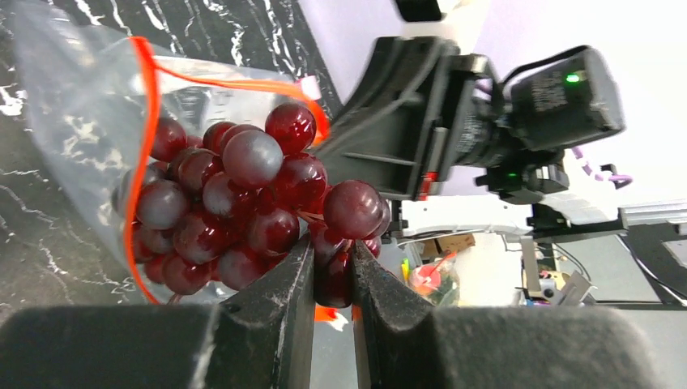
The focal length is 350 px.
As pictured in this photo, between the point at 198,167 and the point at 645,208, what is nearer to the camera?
the point at 198,167

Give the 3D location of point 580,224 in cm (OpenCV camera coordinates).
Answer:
(33.7, 3.6, 48.1)

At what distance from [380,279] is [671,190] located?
2.865ft

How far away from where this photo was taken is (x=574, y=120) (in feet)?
0.737

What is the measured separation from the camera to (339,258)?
0.413ft

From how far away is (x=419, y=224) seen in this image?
1.808 feet

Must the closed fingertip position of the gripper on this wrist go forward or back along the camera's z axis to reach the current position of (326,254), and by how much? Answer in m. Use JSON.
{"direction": "back", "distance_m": 0.022}

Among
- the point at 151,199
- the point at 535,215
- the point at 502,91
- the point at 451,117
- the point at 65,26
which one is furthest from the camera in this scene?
the point at 535,215

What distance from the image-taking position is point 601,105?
21.3 centimetres

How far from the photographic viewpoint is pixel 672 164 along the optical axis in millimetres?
650

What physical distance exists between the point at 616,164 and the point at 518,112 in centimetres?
61.1

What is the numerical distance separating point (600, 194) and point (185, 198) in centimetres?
47.8

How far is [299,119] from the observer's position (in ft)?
0.475

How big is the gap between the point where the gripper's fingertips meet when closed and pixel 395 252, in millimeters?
793

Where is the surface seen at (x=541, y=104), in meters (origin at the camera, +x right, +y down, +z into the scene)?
(0.139, -0.063, 0.236)

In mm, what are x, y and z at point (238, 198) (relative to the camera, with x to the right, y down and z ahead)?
(-39, 0, 140)

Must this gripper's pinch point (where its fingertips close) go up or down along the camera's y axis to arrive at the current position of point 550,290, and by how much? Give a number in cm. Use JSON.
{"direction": "down", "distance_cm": 22.9}

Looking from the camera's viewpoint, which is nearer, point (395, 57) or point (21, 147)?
point (395, 57)

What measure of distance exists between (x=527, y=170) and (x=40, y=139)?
0.410 m

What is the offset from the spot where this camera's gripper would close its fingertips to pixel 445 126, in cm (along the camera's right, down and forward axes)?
(7.1, -6.4, 7.5)

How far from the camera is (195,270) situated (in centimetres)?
15.4

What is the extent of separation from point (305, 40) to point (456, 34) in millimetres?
503

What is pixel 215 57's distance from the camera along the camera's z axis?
0.460 m

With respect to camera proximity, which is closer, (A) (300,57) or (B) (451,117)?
(B) (451,117)

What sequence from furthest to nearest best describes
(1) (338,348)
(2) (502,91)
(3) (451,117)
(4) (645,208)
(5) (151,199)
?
1. (4) (645,208)
2. (1) (338,348)
3. (2) (502,91)
4. (3) (451,117)
5. (5) (151,199)

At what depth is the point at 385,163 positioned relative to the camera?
0.729 ft
